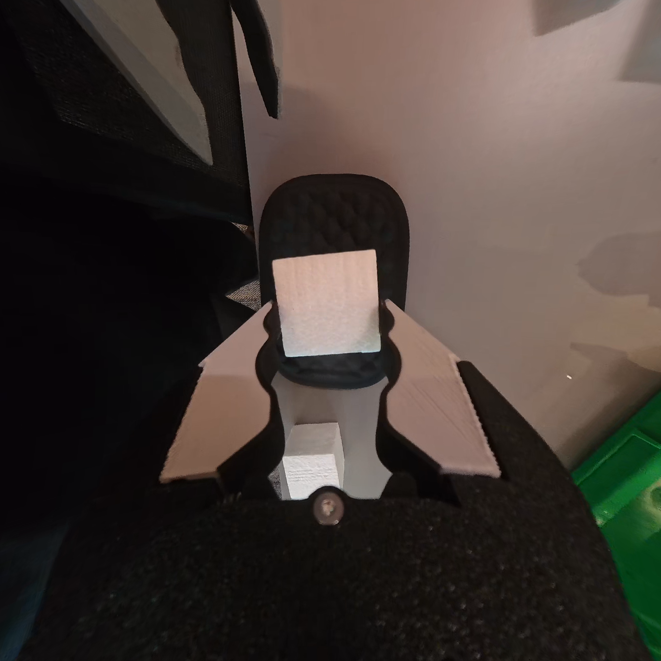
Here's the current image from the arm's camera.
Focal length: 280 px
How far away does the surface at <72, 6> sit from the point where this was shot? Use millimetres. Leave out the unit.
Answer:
79
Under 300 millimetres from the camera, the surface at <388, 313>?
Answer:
Yes
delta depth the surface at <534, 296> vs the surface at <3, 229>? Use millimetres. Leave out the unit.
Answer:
115
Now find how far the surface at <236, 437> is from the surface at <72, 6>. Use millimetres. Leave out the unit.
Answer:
129
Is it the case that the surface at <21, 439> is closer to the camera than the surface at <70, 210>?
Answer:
Yes
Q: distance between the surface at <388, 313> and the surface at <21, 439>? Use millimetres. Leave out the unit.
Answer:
171
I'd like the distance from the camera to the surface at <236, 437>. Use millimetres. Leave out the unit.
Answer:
68
